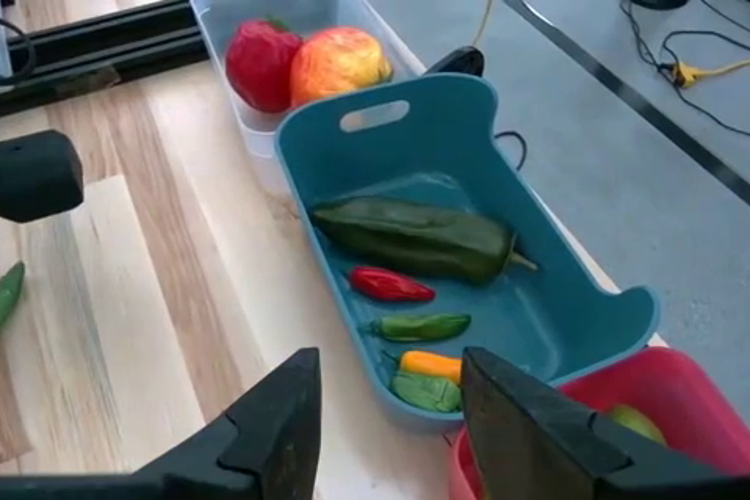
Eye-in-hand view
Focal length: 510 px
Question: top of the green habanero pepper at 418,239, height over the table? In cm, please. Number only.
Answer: 3.5

